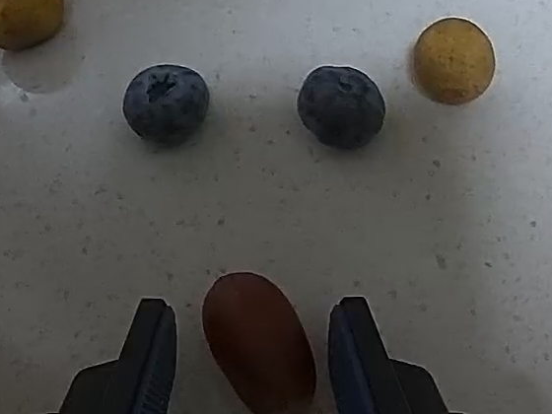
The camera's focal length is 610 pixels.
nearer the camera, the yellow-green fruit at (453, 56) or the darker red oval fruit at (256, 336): The darker red oval fruit
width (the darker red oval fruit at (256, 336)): 18 millimetres
